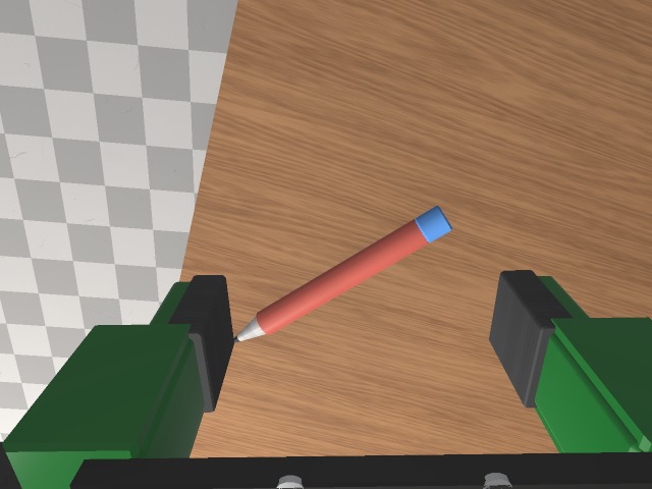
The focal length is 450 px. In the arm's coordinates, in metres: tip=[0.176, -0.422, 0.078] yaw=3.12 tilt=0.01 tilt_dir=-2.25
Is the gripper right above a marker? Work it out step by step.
Marker: pixel (348, 273)
Spot straight below the gripper: (345, 193)
Gap right in the image: about 0.001 m
Gap up in the image: about -0.041 m
Image right, in the arm's axes = (cos(yaw), sin(yaw)) = (cos(3.12), sin(3.12)) = (-1.000, 0.022)
Image up, in the arm's axes = (-sin(yaw), cos(yaw)) = (-0.022, -1.000)
Move = gap right * image right + gap up * image up = 0.001 * (-1.000, 0.022) + (-0.041) * (-0.022, -1.000) = (0.000, 0.041) m
Goal = tip + move = (0.176, -0.422) + (0.000, 0.041) = (0.176, -0.381) m
Distance to move = sqrt(0.000^2 + 0.041^2) = 0.041 m
Lined up (within 0.02 m)? 0.041 >= 0.02, so no
